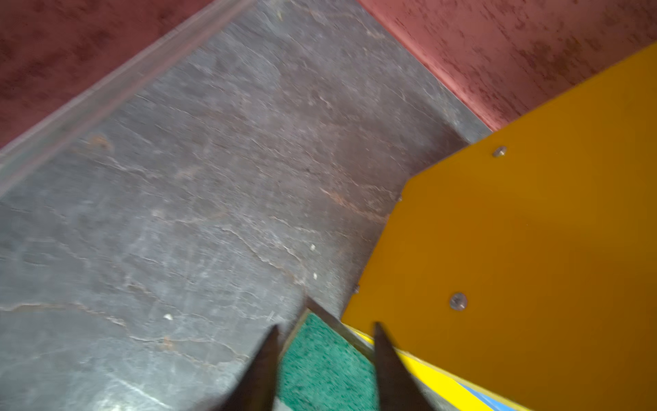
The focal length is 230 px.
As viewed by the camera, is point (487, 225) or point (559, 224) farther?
point (487, 225)

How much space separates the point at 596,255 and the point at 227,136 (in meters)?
0.289

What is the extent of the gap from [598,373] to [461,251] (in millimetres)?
86

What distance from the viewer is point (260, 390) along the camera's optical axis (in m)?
0.066

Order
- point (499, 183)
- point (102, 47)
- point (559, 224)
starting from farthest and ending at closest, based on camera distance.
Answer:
point (102, 47) → point (499, 183) → point (559, 224)

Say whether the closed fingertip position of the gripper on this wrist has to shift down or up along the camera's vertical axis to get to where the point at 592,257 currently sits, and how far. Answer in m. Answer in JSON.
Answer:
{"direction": "up", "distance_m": 0.031}

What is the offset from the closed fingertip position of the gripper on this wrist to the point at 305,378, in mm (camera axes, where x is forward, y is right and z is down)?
(118, -18, 99)

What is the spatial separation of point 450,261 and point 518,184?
6.4 cm

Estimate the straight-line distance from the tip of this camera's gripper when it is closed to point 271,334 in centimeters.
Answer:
2.2

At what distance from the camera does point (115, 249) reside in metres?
0.200

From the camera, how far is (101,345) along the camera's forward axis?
18.3cm

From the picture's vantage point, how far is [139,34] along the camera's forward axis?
27.5cm

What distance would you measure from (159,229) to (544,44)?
0.545 metres

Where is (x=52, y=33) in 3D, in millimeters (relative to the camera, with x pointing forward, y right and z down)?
(207, -245, -143)

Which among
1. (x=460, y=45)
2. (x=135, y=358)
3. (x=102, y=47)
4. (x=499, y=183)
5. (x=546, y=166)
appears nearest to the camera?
(x=546, y=166)

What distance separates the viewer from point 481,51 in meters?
0.382

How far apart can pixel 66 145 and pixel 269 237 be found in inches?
7.66

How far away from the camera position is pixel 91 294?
18.8 cm

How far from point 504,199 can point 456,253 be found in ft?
0.148

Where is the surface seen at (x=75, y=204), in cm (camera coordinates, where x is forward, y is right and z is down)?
(19.8, -21.5, 0.0)

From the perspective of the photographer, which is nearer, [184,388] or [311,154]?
[184,388]

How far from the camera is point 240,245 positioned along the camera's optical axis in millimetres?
236

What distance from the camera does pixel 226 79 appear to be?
27.4cm

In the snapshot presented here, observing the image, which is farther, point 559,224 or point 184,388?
point 184,388

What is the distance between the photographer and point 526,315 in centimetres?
9.9

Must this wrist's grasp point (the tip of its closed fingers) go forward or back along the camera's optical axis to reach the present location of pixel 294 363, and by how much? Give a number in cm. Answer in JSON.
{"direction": "back", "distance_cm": 2.2}

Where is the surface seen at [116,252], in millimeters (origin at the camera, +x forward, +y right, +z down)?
(200, -181, 40)
